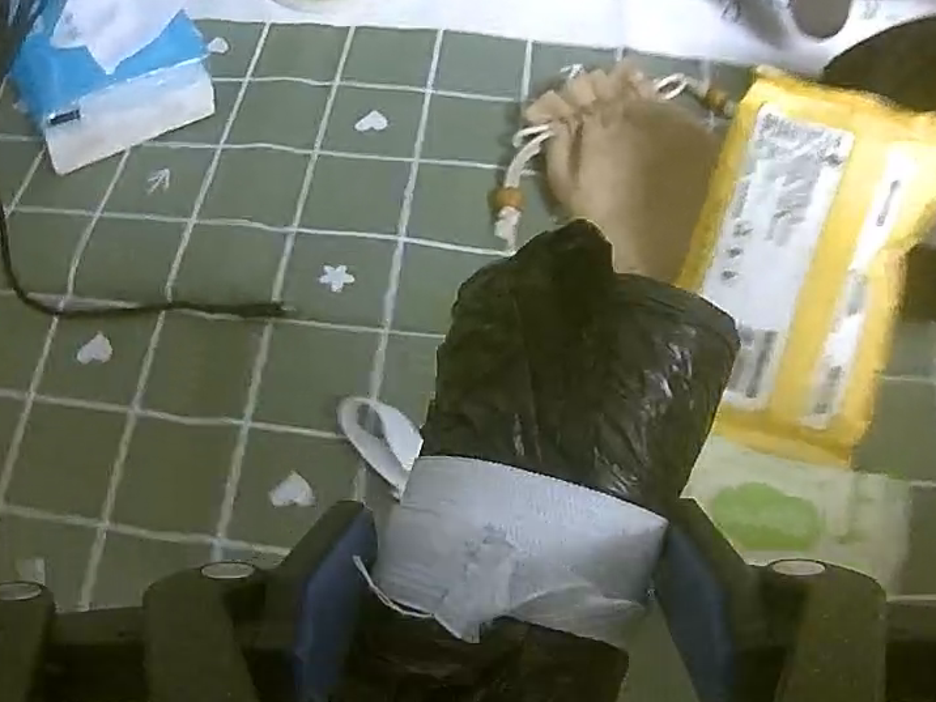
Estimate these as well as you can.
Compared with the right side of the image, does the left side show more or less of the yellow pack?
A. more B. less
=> B.
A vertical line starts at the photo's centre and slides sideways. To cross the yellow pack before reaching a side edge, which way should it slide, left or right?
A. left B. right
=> B.
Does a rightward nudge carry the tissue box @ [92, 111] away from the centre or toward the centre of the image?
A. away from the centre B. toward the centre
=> B.
